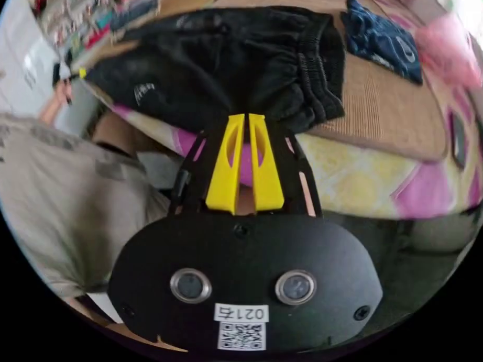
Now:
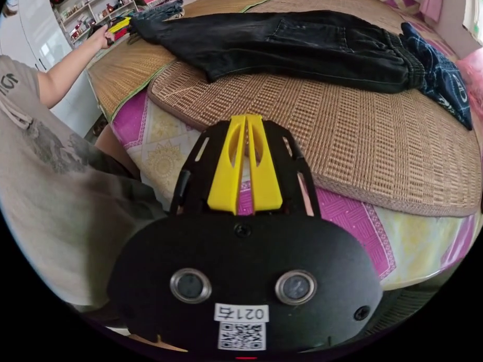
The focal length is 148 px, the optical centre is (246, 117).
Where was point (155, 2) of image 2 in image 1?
out of view
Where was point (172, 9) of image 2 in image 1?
[149, 5]
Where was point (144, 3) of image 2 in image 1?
[121, 1]
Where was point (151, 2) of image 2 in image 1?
out of view
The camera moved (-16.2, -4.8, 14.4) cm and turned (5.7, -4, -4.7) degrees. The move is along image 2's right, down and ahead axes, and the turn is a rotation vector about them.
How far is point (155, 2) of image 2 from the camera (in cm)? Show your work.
In image 1: out of view, so can't triangulate
Depth ≈ 302.0 cm
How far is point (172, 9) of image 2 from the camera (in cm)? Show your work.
In image 1: (149, 5)
Lens distortion: too large to triangulate
Depth ≈ 137.5 cm
